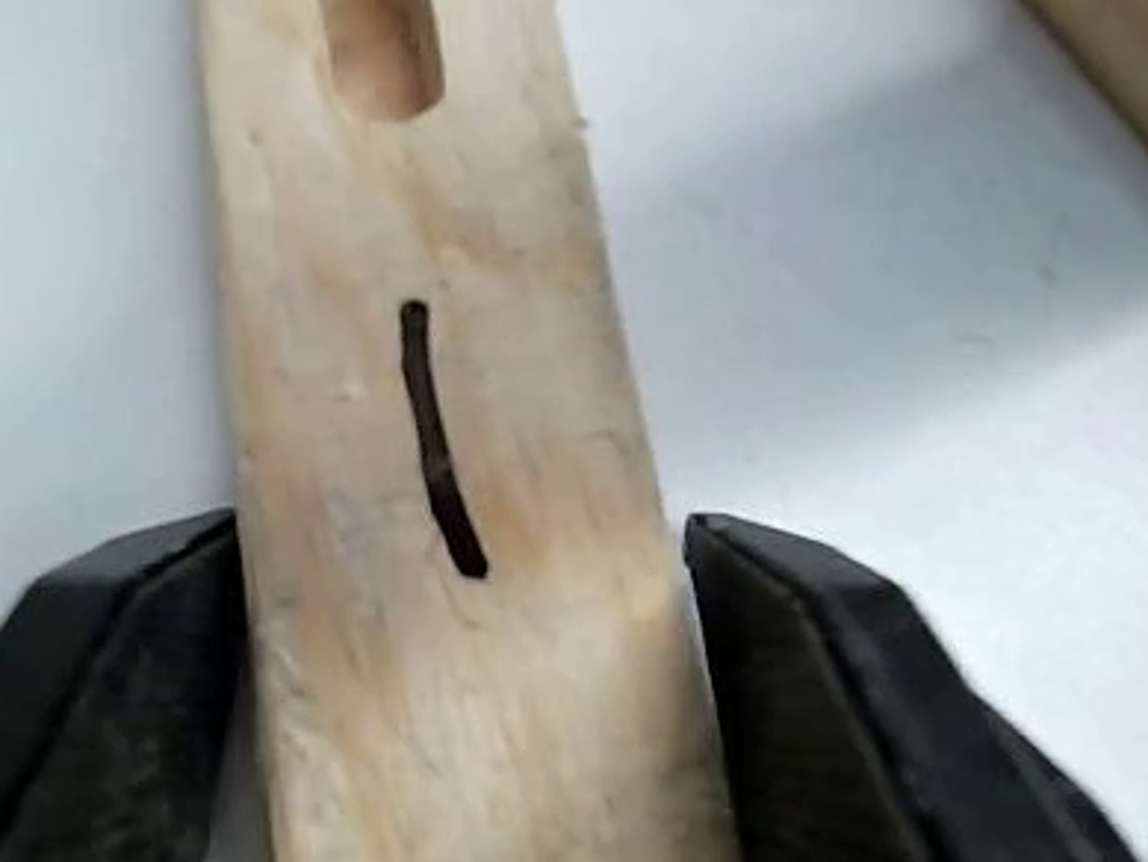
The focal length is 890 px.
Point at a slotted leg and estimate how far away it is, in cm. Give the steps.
Pixel: (423, 411)
Endpoints: (231, 406), (627, 366)
Apparent size = sqrt((627 - 231)^2 + (406 - 366)^2) = 398 px
True size ≈ 3.9 cm
Depth = focal length * true size / apparent size = 890 * 3.9 / 398 = 8.7 cm
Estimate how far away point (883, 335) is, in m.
0.11
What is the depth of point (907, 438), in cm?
10.6
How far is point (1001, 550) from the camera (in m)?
0.10
